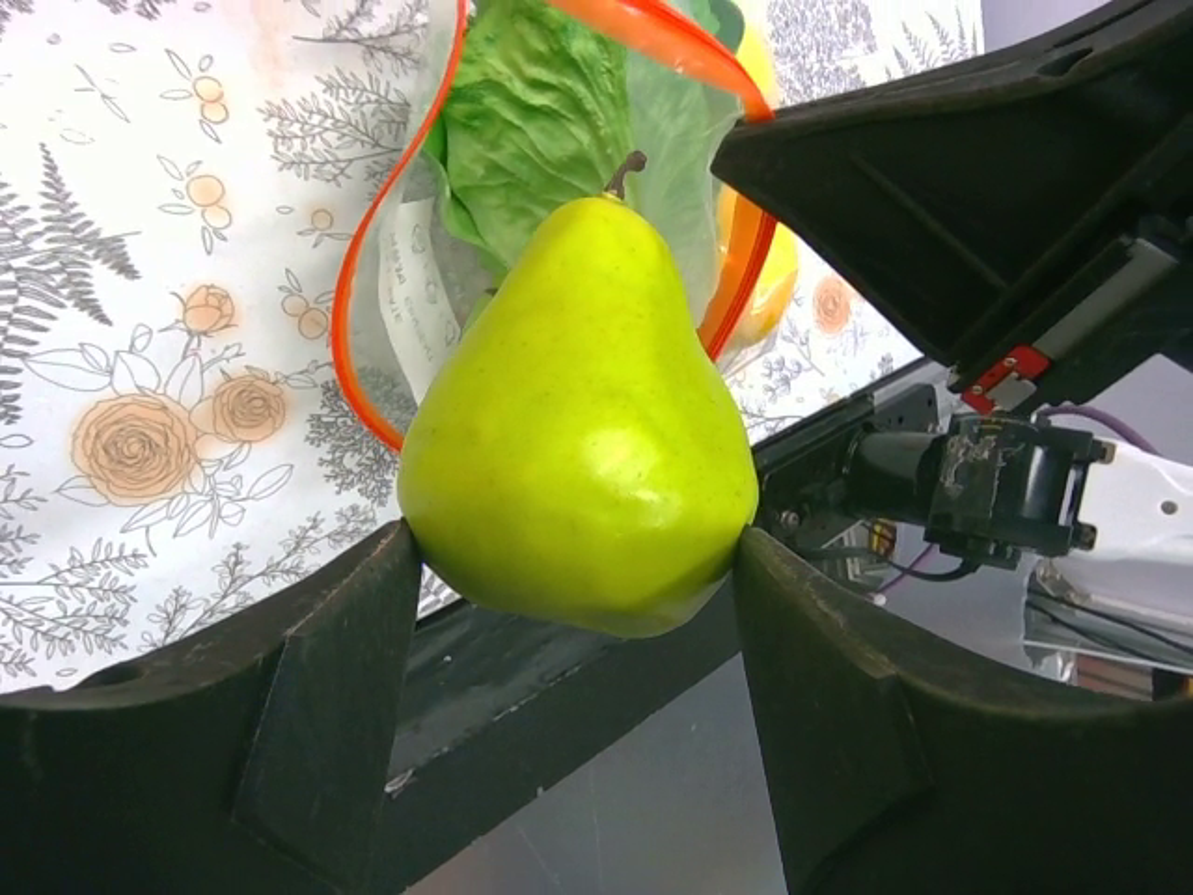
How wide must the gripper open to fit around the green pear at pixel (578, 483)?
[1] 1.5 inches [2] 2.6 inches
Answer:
2
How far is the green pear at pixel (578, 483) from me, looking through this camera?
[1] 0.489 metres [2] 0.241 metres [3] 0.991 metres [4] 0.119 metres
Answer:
4
